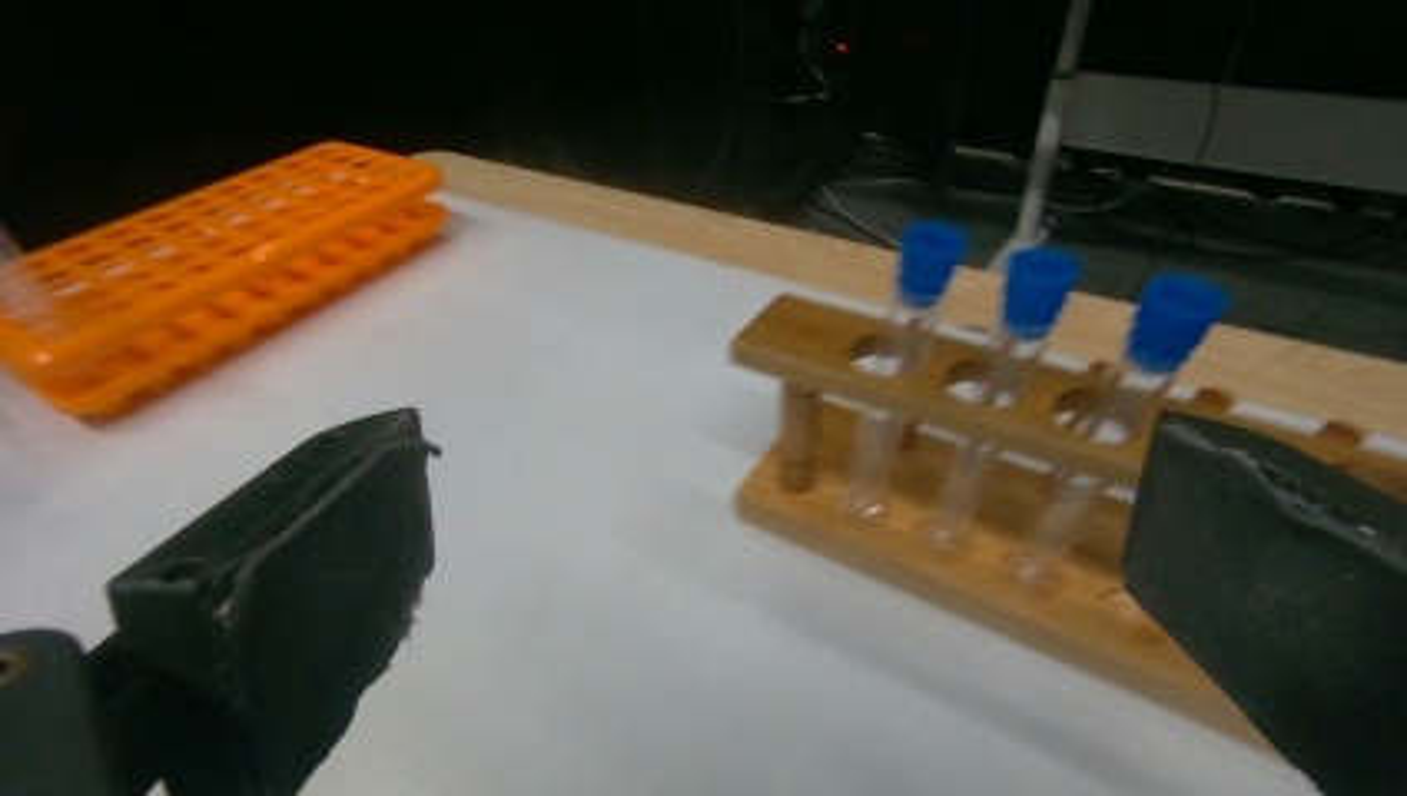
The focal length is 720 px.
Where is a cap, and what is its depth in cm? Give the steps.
Location: (1186, 303)
Endpoints: (1143, 298), (1200, 343)
Size in the image = sqrt((1200 - 1143)^2 + (343 - 298)^2) = 73 px
True size ≈ 1.6 cm
Distance from the camera = focal length * true size / size in the image = 720 * 1.6 / 73 = 15.8 cm
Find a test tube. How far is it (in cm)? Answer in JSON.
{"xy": [934, 240], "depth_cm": 19.1}
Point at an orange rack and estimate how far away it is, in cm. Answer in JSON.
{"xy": [144, 300], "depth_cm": 35.4}
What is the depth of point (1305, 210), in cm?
170.9
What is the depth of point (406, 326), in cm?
40.7
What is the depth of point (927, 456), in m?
0.281
